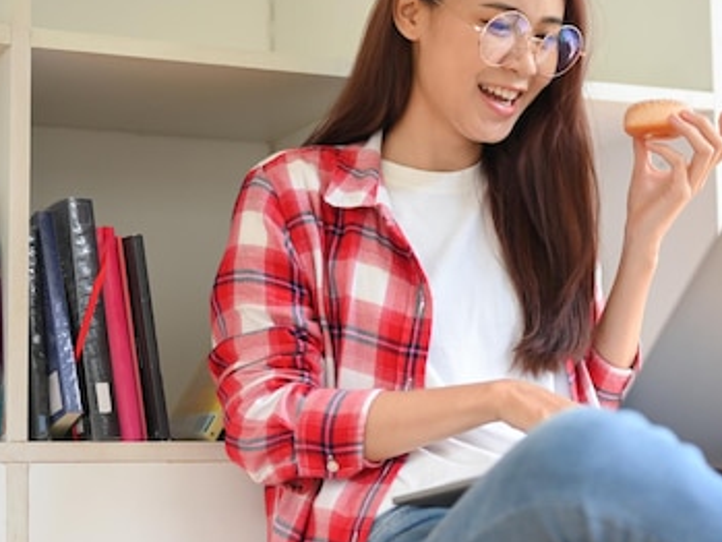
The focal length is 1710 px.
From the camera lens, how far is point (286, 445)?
1535 millimetres

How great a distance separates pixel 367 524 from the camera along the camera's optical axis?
153cm

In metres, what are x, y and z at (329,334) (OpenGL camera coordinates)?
(-0.03, -0.06, -1.64)

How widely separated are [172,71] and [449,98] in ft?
1.02

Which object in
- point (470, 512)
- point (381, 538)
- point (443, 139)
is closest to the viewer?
point (470, 512)

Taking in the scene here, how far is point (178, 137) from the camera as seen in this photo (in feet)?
7.09

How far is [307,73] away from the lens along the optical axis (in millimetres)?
1837

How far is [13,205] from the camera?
1.67 meters

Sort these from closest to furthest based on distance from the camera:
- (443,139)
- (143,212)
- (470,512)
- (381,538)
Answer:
(470,512)
(381,538)
(443,139)
(143,212)

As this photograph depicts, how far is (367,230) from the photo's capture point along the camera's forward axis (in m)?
1.67

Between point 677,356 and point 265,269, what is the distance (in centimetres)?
47

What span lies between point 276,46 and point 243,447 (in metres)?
0.81

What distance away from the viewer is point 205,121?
2.06 meters

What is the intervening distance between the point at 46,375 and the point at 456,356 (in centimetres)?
41

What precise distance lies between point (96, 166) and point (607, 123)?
63cm

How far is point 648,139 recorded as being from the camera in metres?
1.79

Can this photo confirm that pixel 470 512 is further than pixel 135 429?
No

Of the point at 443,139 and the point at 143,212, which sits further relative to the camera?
the point at 143,212

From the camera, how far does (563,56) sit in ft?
5.63

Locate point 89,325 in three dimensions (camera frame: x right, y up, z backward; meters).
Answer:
(-0.27, -0.06, -1.73)

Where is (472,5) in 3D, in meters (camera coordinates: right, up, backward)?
(0.11, 0.26, -1.69)

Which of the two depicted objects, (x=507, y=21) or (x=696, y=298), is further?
(x=507, y=21)

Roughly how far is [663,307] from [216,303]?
66 centimetres
